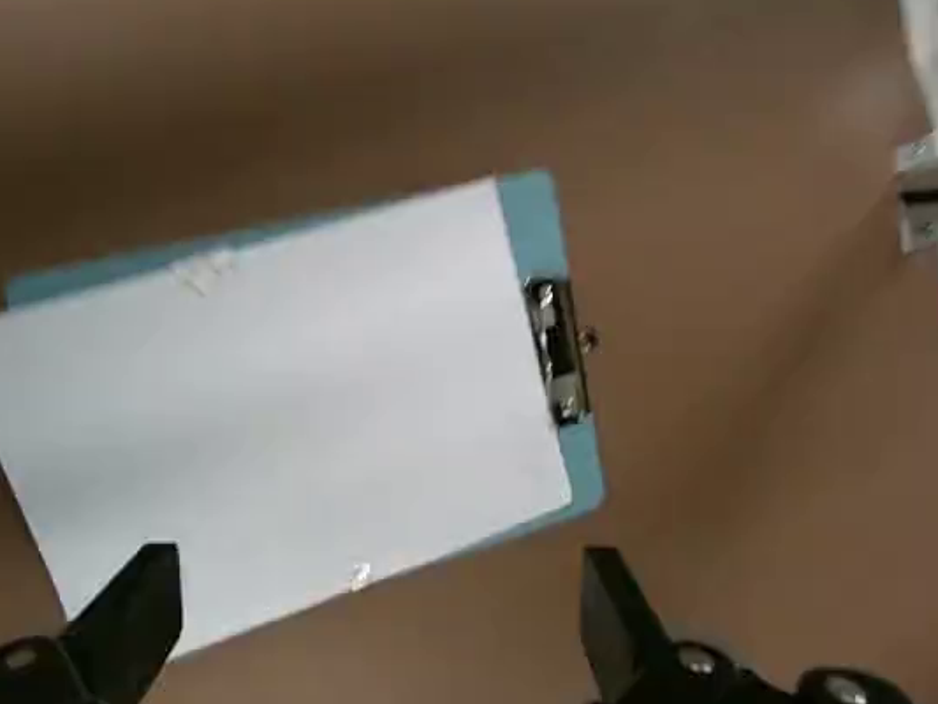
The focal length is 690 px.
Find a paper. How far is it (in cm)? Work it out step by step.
Position in the image: (326, 421)
Edges: (20, 502), (534, 360)
Size in the image = √((534 - 20)² + (502 - 360)²) = 533 px
Physical size ≈ 30.0 cm
Depth = focal length · physical size / size in the image = 690 · 30.0 / 533 = 38.8 cm
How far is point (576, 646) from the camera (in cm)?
46.1
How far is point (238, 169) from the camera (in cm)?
37.1
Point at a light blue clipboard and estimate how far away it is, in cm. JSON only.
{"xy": [530, 203], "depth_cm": 41.5}
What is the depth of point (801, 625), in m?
0.510
